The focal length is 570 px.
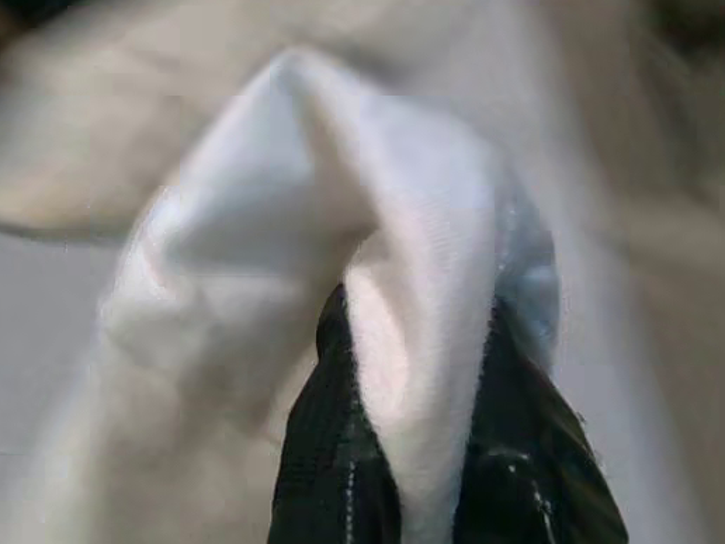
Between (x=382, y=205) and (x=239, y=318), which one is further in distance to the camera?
(x=239, y=318)

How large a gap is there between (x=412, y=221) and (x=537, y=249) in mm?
26

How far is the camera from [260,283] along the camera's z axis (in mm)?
94

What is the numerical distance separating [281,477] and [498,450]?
0.86 inches

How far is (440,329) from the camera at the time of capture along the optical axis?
61mm

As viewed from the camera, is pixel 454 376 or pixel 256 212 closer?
pixel 454 376

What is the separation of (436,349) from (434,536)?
2.0 cm

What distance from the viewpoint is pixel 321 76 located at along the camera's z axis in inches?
3.18

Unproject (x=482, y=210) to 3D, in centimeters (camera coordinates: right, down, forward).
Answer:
(1.4, -0.7, 6.7)

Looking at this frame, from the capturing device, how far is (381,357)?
0.063m

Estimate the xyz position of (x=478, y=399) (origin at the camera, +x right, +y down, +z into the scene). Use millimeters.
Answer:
(12, 13, 60)

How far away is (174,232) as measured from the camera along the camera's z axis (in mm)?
89

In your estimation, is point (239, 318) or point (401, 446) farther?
point (239, 318)

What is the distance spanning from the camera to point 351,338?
0.214 ft

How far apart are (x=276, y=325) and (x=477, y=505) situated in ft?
0.160

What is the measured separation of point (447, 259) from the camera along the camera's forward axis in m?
0.063

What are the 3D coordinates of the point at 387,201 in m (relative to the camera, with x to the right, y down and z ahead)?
(0.003, -0.008, 0.069)

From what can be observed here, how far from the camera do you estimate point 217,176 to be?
0.087 meters

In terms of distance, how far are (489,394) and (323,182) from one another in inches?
1.58

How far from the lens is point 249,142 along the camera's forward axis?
0.085m
